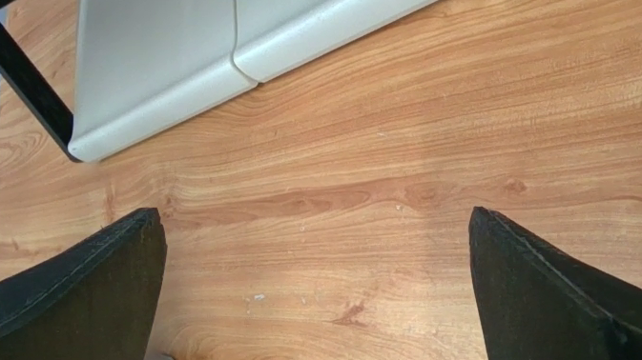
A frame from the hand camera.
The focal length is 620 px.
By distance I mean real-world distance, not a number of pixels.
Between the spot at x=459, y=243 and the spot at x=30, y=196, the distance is 0.526 m.
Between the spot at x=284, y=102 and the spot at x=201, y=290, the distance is 0.141 m.
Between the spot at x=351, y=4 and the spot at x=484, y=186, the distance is 0.115 m.
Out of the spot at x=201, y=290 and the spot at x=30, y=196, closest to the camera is the spot at x=201, y=290.
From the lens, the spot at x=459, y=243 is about 0.285 m away.
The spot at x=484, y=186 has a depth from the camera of 0.279 m.
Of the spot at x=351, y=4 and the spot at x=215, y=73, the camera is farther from the spot at x=215, y=73.
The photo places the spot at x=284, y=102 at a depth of 0.381 m.
